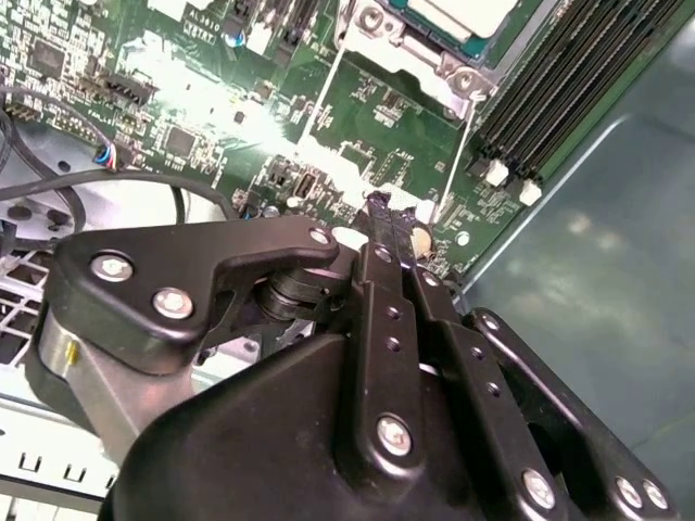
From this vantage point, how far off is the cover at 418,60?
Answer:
I'd estimate 0.173 m.
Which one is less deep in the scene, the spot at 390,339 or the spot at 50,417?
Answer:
the spot at 390,339
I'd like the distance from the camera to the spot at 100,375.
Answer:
Estimated at 0.066 m.
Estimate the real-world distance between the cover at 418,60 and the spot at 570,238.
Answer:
roughly 0.100 m
